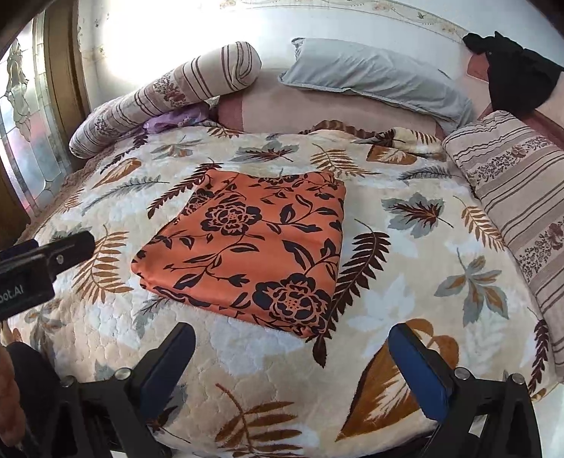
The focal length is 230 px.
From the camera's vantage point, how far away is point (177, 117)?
62.7 centimetres

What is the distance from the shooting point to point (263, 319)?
22.4cm

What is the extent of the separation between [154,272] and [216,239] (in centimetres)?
8.6

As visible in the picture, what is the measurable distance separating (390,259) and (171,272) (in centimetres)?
29.5

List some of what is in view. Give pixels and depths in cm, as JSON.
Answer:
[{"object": "bedspread", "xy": [399, 291], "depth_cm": 27.3}]

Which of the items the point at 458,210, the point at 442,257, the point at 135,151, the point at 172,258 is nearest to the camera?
the point at 172,258

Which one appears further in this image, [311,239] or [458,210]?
[458,210]

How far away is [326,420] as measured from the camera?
0.543 feet

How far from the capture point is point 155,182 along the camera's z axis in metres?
0.484

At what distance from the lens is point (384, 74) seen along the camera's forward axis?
496mm

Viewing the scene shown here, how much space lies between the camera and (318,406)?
176mm

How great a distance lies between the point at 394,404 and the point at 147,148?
83.7 centimetres

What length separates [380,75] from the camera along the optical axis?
19.72 inches

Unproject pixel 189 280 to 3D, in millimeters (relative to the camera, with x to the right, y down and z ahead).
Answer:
(-99, 54, 232)

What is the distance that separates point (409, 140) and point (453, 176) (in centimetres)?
17.1

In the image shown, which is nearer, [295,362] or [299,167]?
[295,362]

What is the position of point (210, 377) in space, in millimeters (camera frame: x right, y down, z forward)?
(-75, 149, 195)

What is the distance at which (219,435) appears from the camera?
0.153m
